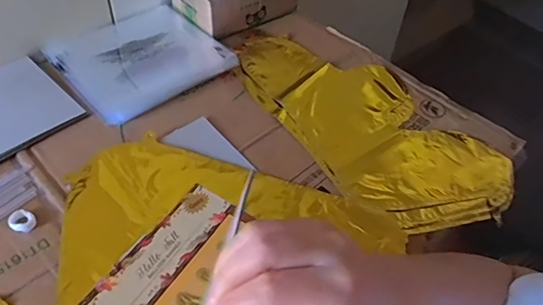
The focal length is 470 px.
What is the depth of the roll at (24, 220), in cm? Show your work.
Edge pixels: (7, 220), (36, 220)
Real size ≈ 3.2 cm
Apparent size = 36 - 7 = 29 px
Depth = focal length × real size / apparent size = 470 × 3.2 / 29 = 51.9 cm
